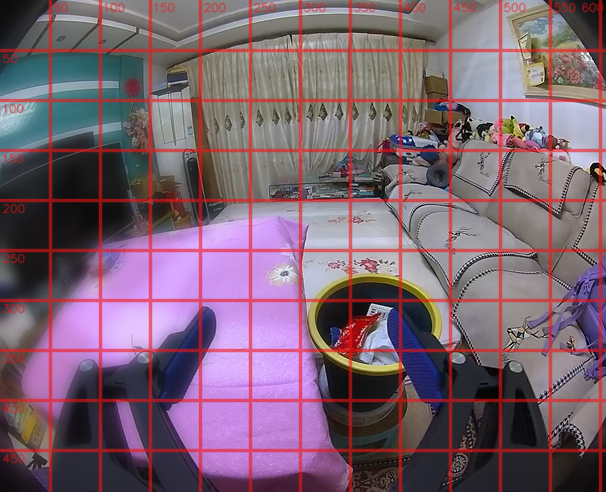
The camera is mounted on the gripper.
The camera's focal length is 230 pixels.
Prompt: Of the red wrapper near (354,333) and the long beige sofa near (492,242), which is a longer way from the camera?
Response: The long beige sofa

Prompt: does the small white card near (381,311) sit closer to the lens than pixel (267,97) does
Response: Yes

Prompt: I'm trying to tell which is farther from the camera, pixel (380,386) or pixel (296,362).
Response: Pixel (380,386)

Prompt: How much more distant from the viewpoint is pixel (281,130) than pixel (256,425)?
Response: 2435 mm

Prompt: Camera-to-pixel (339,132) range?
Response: 2529 mm

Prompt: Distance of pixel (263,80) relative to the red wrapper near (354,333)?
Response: 2921 mm

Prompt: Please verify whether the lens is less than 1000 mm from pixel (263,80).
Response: No

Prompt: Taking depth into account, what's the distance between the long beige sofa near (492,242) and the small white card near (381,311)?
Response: 865 mm

